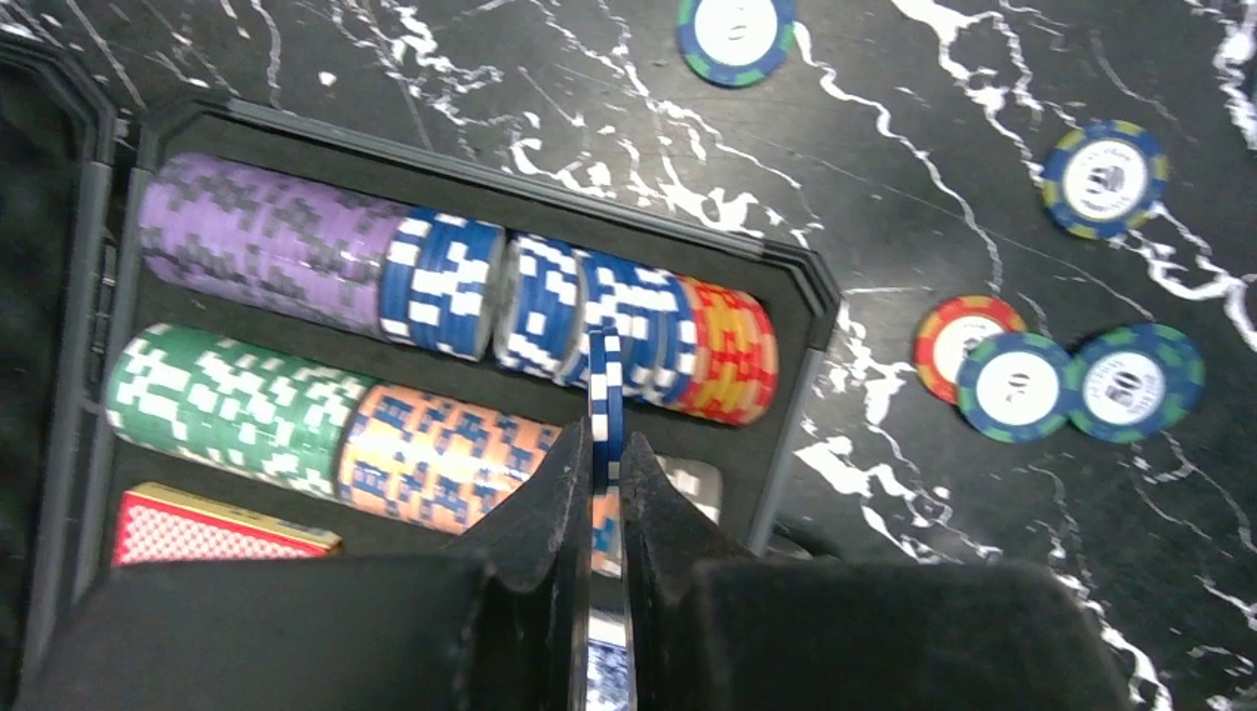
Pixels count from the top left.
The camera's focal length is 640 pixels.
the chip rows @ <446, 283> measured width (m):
0.037
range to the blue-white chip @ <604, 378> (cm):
13.6
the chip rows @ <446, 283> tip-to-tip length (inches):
6.9
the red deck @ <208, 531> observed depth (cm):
19.1
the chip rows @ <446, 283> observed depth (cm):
16.7
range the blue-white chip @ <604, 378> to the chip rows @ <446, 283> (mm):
57
